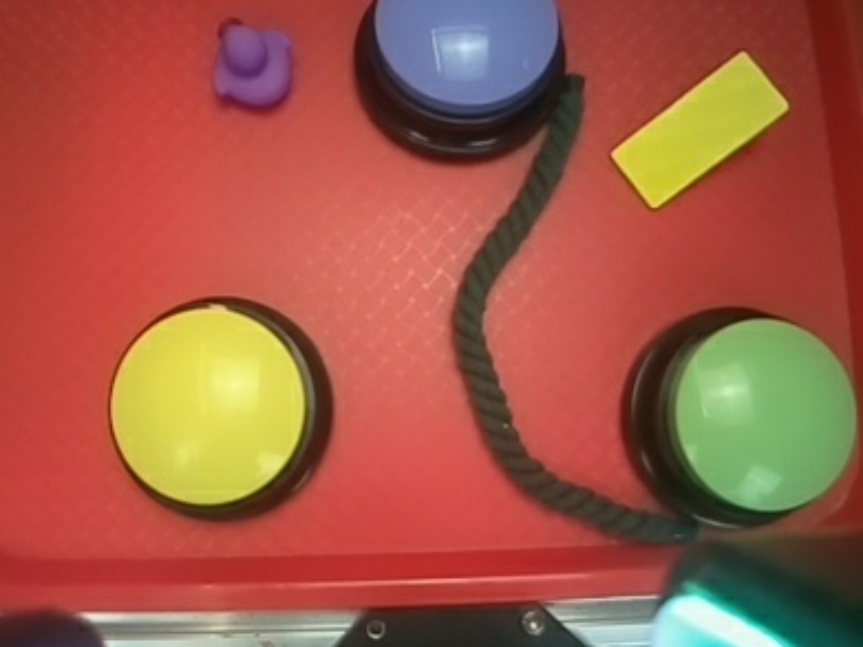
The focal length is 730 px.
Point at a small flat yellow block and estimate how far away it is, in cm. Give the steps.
Location: (698, 129)
Opposite edges: (632, 183), (768, 78)
Size in the image = √((768 − 632)² + (183 − 78)²) = 172 px
Real size ≈ 6.8 cm
Depth = focal length × real size / size in the image = 730 × 6.8 / 172 = 28.9 cm
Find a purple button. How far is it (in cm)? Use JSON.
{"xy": [469, 29], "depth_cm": 28.0}
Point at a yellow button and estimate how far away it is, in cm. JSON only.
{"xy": [212, 405], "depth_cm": 25.7}
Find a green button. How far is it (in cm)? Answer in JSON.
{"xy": [760, 414], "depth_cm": 25.7}
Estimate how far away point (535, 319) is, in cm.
30.2
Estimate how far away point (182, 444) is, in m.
0.26
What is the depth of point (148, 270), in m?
0.30
